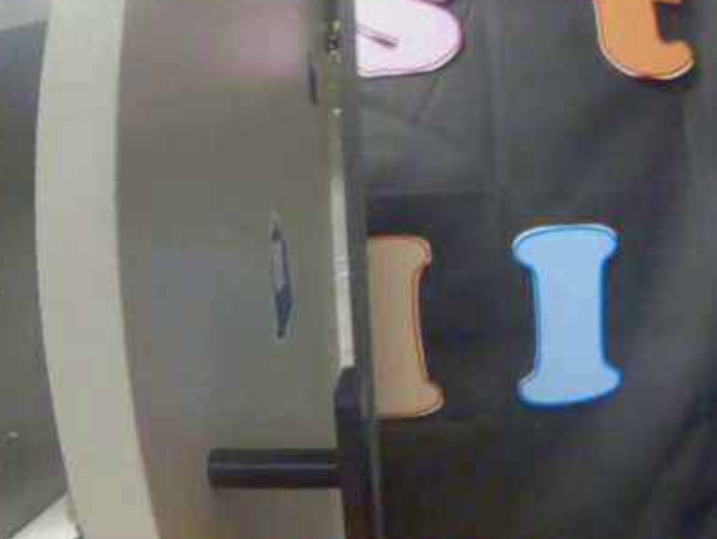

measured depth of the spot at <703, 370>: 84.0 cm
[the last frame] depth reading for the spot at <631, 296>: 86.8 cm
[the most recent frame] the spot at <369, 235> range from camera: 90.5 cm
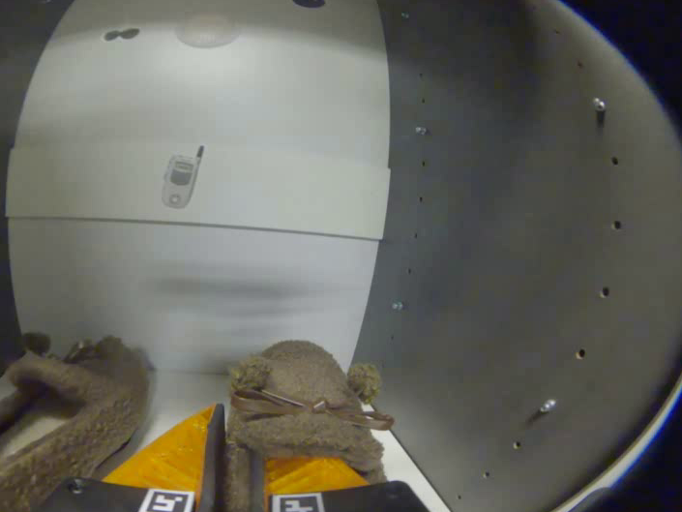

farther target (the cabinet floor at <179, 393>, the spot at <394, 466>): the cabinet floor at <179, 393>
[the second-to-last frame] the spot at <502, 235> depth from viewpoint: 88.3 cm
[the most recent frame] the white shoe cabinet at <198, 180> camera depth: 23.7 cm
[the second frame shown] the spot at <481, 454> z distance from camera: 13.1 cm
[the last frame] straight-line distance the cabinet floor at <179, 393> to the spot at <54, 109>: 32.8 cm
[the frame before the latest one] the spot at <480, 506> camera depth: 89.8 cm
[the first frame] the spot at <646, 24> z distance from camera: 83.8 cm
